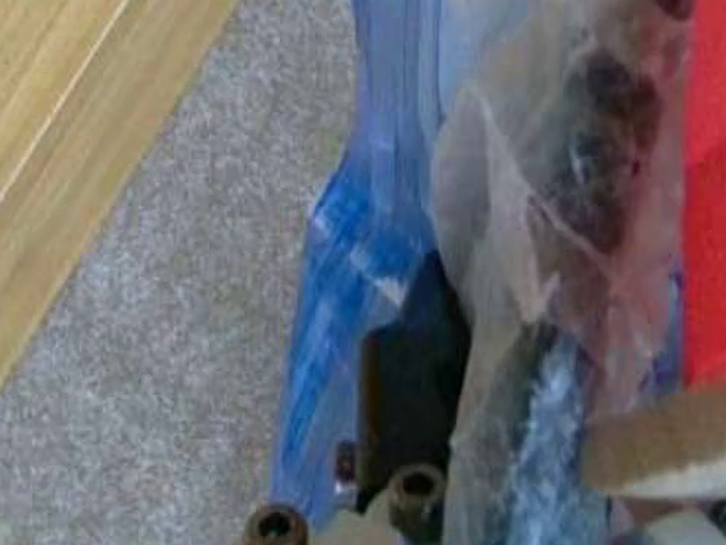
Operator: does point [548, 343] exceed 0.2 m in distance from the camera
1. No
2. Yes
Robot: 1
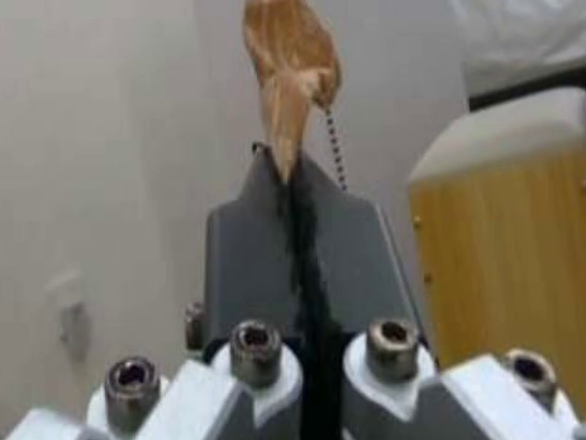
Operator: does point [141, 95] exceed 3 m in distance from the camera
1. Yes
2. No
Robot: 2
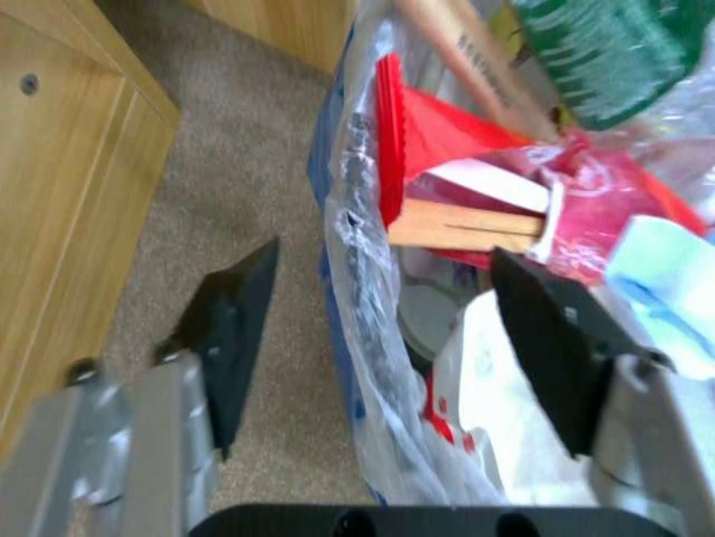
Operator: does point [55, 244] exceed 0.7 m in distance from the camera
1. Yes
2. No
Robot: 2
